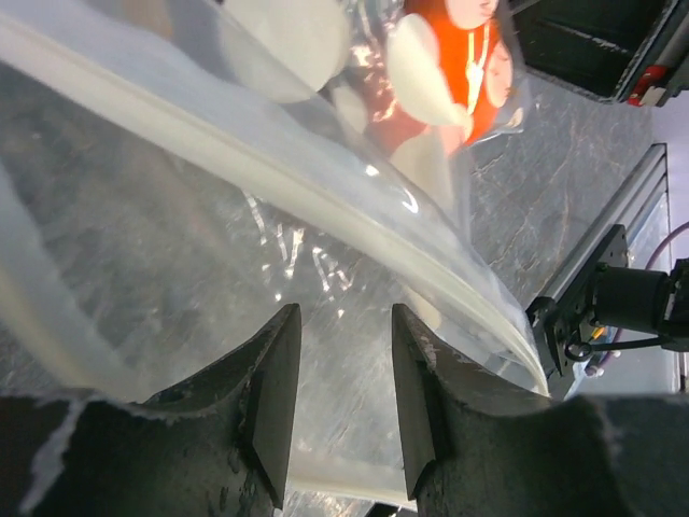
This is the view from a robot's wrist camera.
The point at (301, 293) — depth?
About 207 mm

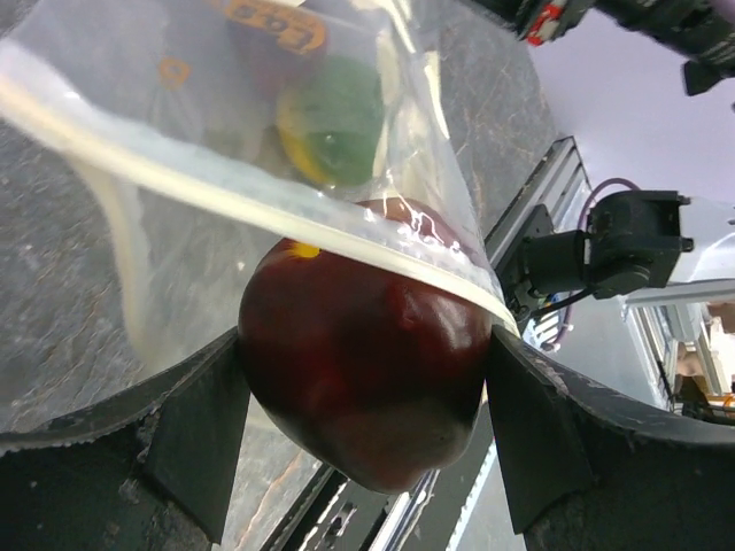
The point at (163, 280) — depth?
About 215 mm

